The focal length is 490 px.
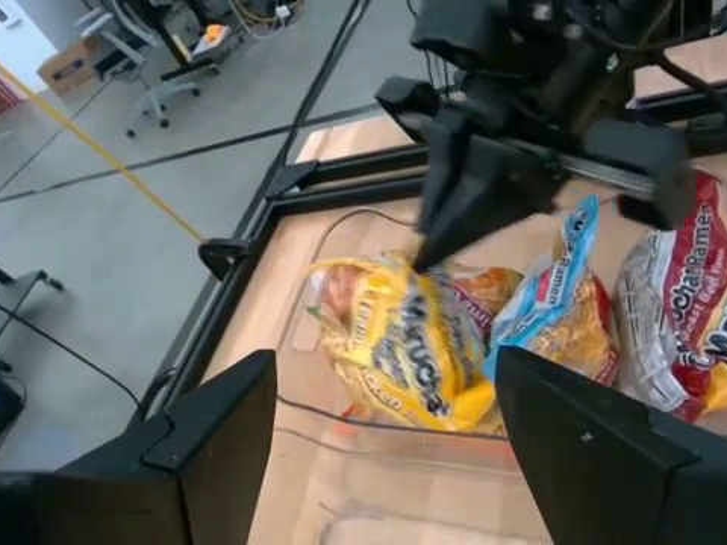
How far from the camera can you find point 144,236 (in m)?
2.65

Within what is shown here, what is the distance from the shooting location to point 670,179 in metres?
0.19

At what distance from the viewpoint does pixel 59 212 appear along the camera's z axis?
3443 mm

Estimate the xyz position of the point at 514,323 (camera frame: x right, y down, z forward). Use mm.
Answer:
(83, 28, 275)

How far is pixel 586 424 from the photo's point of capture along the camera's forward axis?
0.07 meters

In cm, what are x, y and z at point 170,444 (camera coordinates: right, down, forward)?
(-2.5, 2.3, 6.3)

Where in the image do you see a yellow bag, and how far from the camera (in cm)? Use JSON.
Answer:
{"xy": [412, 347], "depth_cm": 28.2}

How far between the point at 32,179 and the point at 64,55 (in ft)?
6.77

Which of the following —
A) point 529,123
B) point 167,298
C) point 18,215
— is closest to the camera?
point 529,123

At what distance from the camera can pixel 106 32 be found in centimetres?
331.5

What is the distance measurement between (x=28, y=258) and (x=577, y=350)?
12.212ft

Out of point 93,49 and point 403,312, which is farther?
point 93,49

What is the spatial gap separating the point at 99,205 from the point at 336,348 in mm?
3460

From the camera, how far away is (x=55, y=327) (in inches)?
95.47

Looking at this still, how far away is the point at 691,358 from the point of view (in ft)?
0.79

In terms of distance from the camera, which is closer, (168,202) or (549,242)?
(549,242)

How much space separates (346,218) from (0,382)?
228.7 centimetres

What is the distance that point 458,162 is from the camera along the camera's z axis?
0.871 ft
